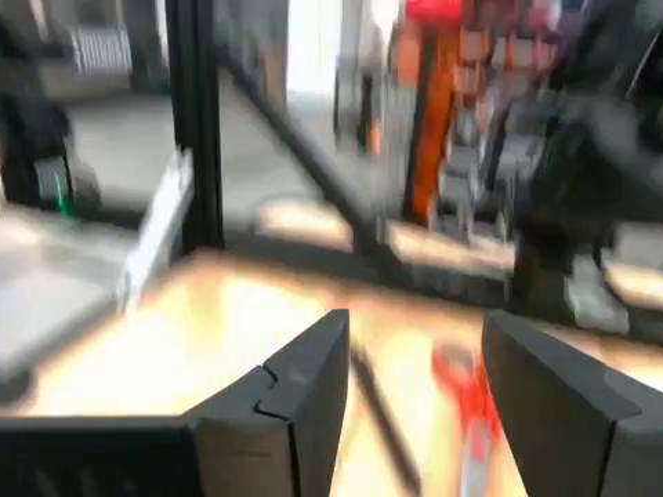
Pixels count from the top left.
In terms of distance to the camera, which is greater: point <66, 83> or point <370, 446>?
The more distant is point <66, 83>.
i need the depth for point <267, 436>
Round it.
Maybe 5 cm.
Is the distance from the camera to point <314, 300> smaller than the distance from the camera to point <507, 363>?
Nope
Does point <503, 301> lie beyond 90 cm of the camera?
Nope
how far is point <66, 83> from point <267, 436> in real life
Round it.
Roughly 64 cm.
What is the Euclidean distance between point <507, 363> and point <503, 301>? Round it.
Around 36 cm, point to point.
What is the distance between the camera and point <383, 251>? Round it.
Approximately 44 cm.
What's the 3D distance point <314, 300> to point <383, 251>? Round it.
The distance is about 8 cm.
